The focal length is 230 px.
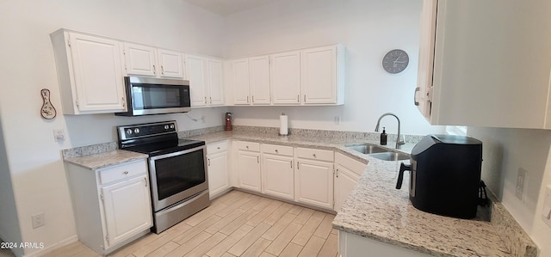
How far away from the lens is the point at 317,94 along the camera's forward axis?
3.05 metres

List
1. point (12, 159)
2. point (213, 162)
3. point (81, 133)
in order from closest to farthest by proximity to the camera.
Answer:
point (12, 159) < point (81, 133) < point (213, 162)

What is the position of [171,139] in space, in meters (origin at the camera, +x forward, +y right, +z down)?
(3.24, -1.47, 0.16)

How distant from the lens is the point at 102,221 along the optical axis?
7.04 feet

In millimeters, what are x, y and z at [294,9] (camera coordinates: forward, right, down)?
(3408, 289, -1786)

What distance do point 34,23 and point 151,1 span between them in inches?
52.5

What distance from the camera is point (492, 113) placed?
32.0 inches

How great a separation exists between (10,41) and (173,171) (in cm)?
184

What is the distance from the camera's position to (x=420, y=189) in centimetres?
116

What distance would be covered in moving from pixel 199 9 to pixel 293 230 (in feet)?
11.8

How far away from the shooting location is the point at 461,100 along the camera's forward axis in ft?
2.75

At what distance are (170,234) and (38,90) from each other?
1.93m

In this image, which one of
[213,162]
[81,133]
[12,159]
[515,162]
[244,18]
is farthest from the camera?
[244,18]

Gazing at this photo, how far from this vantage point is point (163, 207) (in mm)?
2584

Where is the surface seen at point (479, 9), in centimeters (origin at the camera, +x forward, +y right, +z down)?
(79, 70, -41)

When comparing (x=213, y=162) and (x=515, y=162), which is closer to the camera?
(x=515, y=162)

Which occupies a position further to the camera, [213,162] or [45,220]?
[213,162]

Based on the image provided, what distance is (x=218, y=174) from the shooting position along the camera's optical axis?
3.37m

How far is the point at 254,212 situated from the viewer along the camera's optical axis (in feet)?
9.82

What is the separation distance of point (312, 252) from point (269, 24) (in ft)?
10.6

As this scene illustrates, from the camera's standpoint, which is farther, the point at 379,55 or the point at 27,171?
the point at 379,55

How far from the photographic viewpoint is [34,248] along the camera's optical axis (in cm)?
219

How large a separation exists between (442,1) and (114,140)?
3.22m
